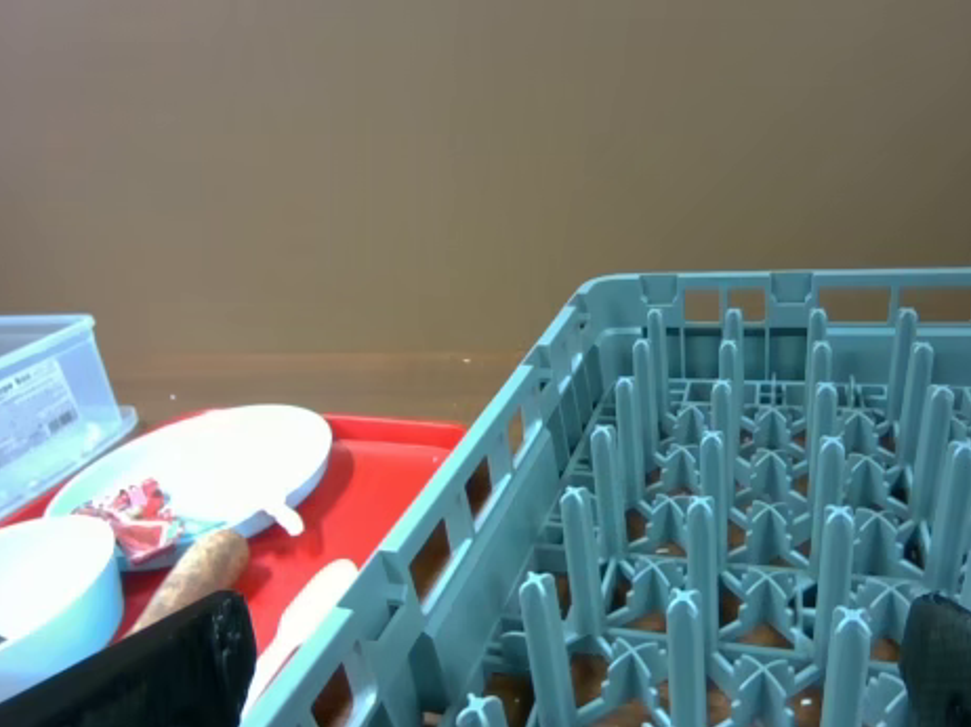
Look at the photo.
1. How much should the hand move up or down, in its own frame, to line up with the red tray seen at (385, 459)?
You'd move 7.6 inches down.
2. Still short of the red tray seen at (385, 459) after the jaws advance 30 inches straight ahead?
no
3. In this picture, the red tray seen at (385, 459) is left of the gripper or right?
For the red tray seen at (385, 459), it's left.
